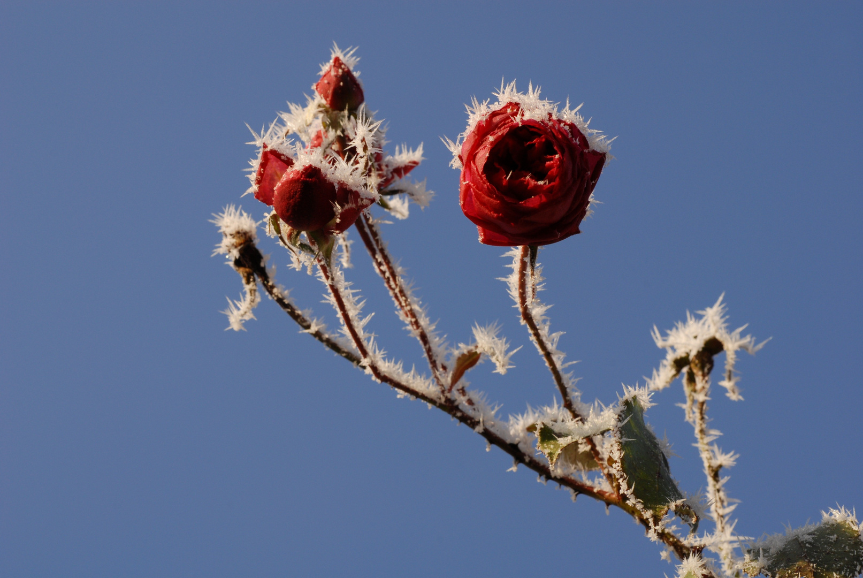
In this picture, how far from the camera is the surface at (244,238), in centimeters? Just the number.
35.1

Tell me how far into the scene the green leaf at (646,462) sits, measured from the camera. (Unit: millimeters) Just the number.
311

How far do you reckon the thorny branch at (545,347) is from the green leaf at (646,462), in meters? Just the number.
0.057

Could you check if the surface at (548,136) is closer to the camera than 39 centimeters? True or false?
true

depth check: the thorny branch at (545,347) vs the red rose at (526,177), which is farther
thorny branch

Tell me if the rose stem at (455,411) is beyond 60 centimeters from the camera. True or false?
false

